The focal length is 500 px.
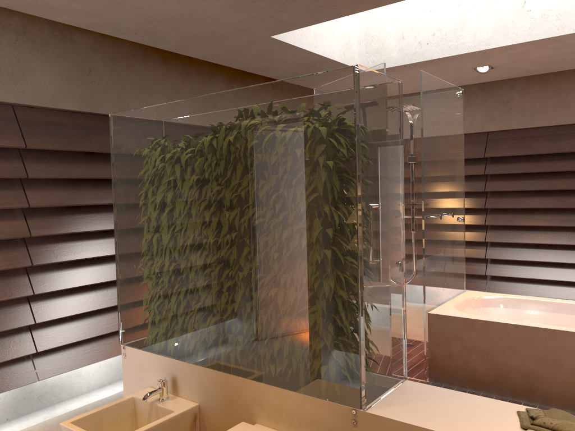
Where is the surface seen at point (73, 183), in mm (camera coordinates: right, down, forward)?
(-1511, -228, 3512)

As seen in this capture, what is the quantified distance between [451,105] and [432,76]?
0.42 meters

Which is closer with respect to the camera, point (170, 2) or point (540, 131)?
point (170, 2)

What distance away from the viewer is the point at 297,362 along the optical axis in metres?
1.91

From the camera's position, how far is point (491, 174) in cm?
561

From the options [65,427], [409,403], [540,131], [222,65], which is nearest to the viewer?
[409,403]

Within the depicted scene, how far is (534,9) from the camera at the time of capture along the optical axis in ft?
12.6

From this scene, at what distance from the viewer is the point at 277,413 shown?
199 centimetres

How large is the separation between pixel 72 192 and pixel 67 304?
774 mm

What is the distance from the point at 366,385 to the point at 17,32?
305 cm

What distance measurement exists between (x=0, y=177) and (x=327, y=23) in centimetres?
275

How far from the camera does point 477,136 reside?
5.72m

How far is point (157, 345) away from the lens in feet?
7.94

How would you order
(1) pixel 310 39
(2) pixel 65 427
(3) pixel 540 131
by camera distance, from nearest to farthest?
(2) pixel 65 427 < (1) pixel 310 39 < (3) pixel 540 131

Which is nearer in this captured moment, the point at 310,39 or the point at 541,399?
the point at 541,399

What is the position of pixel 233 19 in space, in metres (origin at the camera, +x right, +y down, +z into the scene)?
(-0.34, -1.26, 3.20)

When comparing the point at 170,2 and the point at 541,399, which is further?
the point at 541,399

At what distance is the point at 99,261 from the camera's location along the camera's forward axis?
12.1 feet

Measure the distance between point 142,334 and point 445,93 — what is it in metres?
2.81

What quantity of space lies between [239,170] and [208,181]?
19cm

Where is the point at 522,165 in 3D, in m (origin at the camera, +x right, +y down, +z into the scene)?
(2.53, -0.54, 5.35)

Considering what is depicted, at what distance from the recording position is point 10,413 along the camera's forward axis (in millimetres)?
3276

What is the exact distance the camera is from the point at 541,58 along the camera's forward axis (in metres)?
4.41
